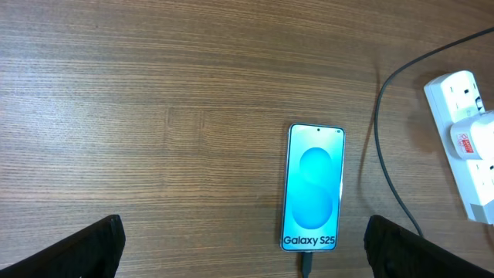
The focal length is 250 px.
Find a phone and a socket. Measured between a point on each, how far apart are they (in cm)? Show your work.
Phone: at (316, 141), depth ≈ 29.1 cm
Socket: at (451, 91), depth ≈ 31.4 cm
Gap across the image ≈ 19.0 cm
Depth gap = 31.4 - 29.1 = 2.3 cm
Total distance = √(gap across the image² + depth gap²) = √(19.0² + 2.3²) = 19.1 cm
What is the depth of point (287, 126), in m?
0.29
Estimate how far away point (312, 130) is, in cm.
29.0
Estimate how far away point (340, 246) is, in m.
0.31
